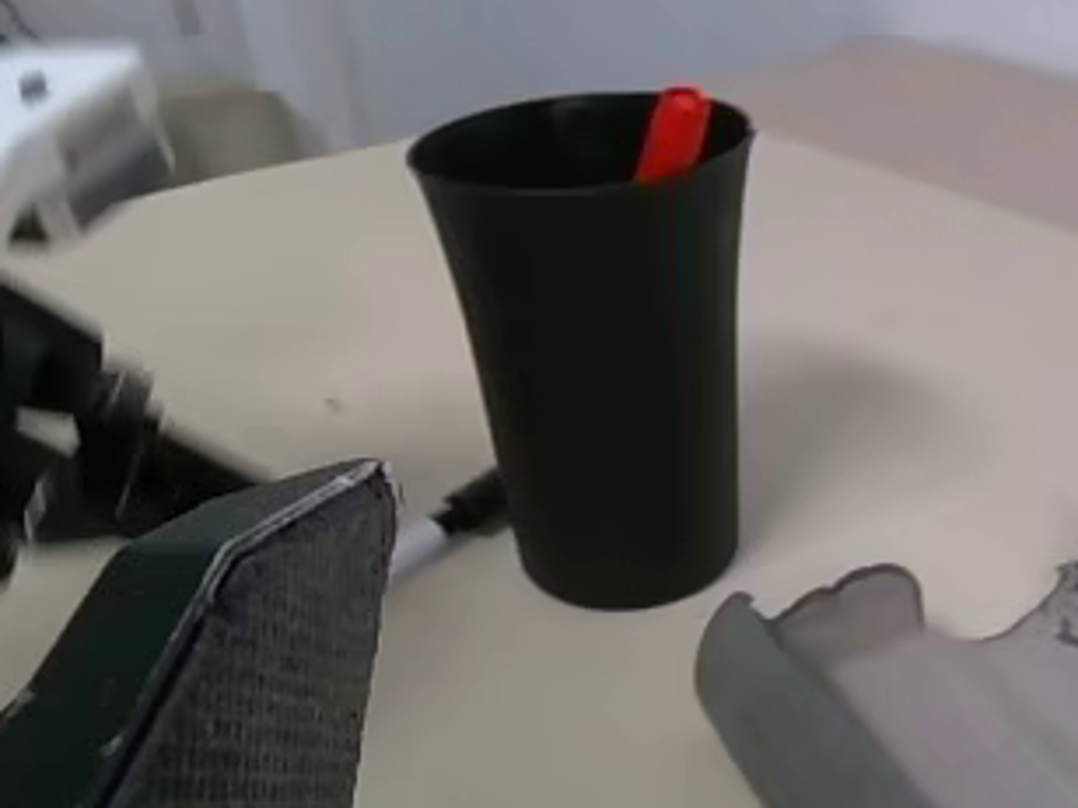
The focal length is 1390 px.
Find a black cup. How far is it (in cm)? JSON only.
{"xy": [631, 505], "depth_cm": 32.1}
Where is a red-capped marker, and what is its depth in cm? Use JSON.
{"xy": [684, 113], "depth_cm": 28.2}
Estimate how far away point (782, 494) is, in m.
0.381
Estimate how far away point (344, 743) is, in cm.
8.9
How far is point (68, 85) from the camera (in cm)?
27.2
